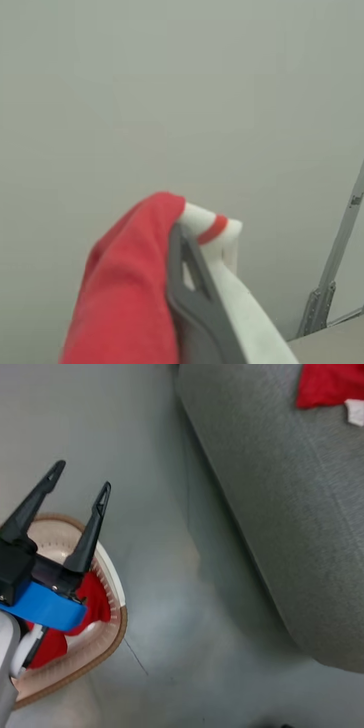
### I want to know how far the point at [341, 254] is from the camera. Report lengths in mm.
about 1204 millimeters

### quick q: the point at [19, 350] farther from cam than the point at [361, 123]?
no

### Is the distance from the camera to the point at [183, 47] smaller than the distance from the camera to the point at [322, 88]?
yes

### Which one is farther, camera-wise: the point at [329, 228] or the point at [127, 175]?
the point at [329, 228]

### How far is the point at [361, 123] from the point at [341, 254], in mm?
about 393 millimeters

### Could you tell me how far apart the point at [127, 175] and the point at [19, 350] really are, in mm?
about 342 millimeters

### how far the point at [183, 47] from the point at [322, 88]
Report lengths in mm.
about 374 millimeters

